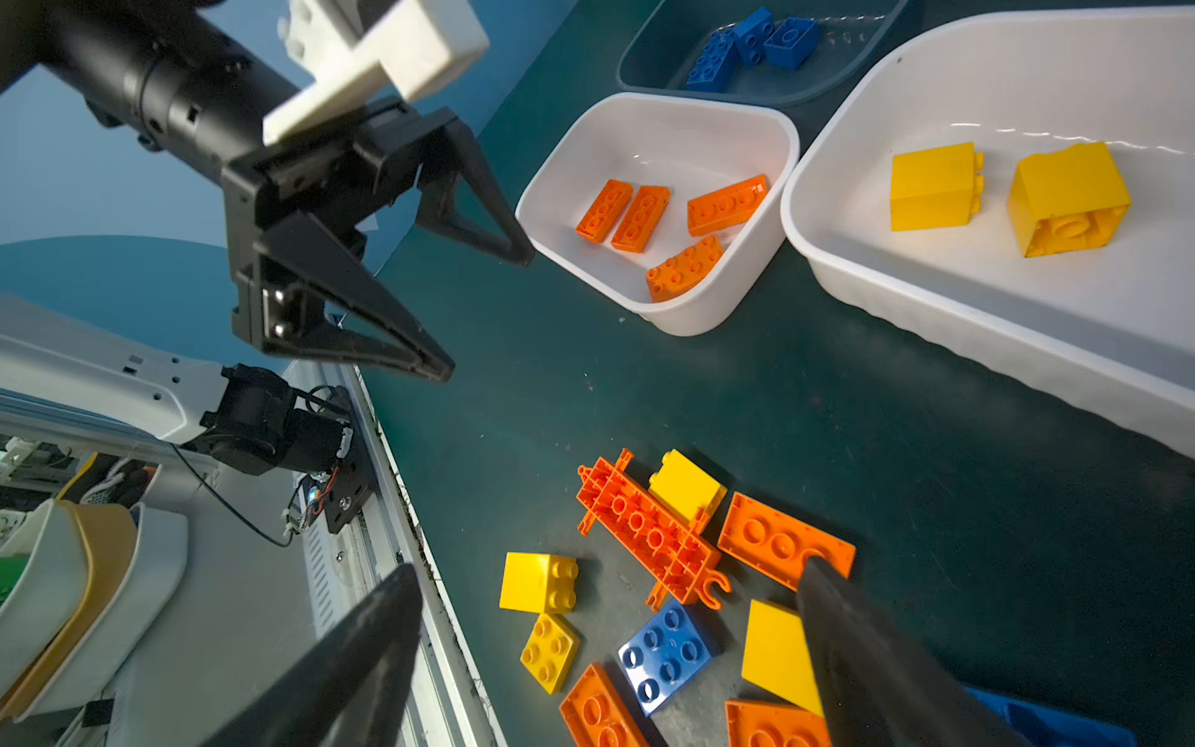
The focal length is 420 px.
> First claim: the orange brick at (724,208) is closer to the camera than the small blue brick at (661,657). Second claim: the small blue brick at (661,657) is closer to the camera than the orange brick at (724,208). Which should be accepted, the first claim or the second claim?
The second claim
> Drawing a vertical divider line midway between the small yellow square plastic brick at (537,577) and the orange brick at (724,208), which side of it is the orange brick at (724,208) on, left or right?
Right
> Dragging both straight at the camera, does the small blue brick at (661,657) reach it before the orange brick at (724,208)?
Yes
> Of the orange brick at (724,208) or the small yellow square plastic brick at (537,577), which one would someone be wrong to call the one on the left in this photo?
The orange brick
